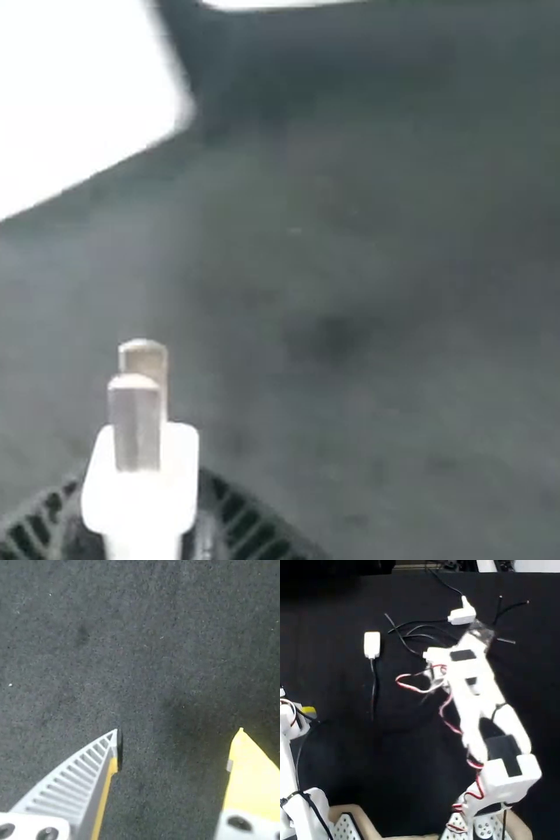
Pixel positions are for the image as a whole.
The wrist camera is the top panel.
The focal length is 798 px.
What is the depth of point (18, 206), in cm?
14.2
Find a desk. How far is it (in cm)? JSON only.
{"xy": [485, 332], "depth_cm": 12.8}
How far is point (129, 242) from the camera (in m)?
0.14
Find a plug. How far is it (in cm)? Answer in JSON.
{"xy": [141, 481], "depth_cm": 11.6}
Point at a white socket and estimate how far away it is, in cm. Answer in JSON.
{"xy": [0, 111], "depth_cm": 13.4}
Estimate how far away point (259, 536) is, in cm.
11.1
